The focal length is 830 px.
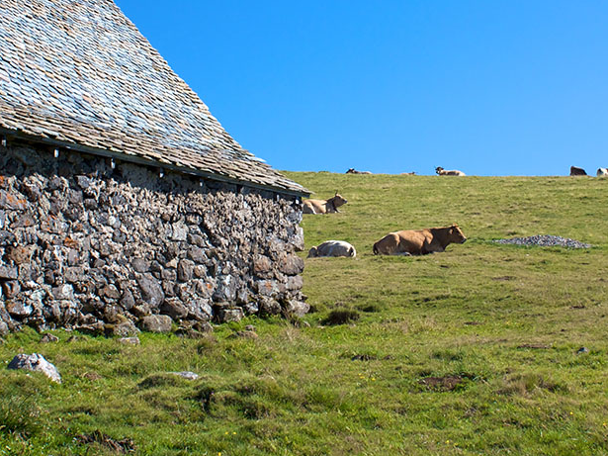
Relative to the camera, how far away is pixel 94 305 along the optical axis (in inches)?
627

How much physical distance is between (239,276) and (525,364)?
25.0 feet

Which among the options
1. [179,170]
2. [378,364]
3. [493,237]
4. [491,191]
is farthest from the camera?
[491,191]

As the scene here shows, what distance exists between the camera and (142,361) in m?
13.1

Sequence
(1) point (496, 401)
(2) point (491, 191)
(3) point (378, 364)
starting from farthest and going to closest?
(2) point (491, 191)
(3) point (378, 364)
(1) point (496, 401)

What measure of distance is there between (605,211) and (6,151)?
1190 inches

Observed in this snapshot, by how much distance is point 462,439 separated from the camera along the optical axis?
9829 millimetres

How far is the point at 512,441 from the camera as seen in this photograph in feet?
31.9

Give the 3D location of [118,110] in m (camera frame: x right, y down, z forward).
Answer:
(-4.19, -2.66, 18.75)

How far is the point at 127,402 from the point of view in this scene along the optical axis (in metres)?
10.5

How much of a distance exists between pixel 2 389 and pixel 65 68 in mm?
10539

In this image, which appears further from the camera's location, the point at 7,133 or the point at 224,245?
the point at 224,245

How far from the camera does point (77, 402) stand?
414 inches

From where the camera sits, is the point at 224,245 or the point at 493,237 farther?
the point at 493,237

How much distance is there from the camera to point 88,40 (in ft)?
70.3

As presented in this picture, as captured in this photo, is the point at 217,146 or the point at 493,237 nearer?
the point at 217,146

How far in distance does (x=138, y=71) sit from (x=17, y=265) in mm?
8843

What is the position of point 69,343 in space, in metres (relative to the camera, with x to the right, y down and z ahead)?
(-3.95, 1.94, 14.31)

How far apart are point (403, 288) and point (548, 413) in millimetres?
12255

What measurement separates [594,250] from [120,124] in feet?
59.5

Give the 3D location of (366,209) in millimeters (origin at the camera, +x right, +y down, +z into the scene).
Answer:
(3013, -922, 40119)

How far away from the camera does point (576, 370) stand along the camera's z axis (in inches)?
538

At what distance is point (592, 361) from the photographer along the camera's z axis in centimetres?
1447
